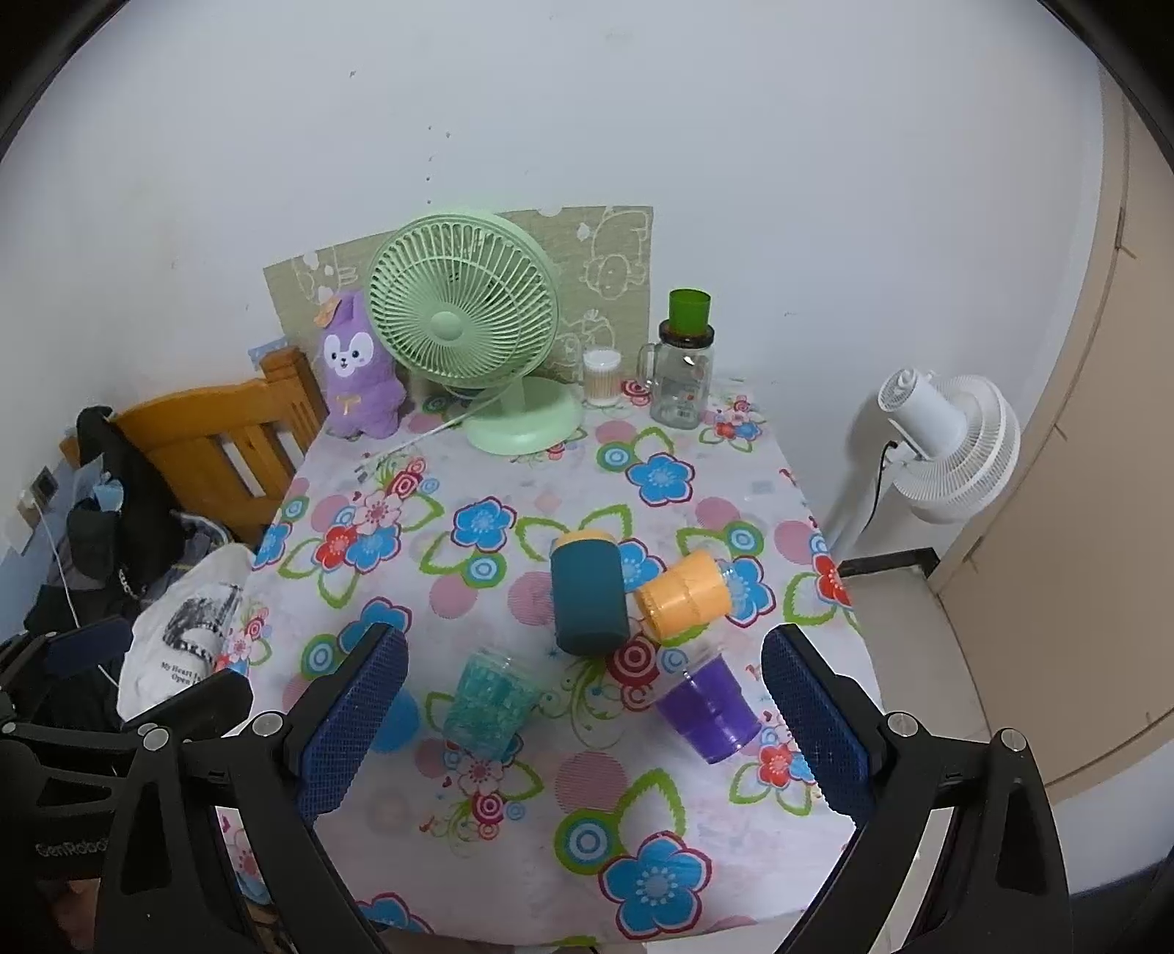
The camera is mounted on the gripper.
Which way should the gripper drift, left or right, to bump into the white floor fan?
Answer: right
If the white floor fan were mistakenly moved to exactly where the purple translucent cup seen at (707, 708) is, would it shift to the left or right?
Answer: left
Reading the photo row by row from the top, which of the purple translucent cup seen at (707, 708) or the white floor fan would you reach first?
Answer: the white floor fan
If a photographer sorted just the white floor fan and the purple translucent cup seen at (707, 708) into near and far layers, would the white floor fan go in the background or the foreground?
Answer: the background
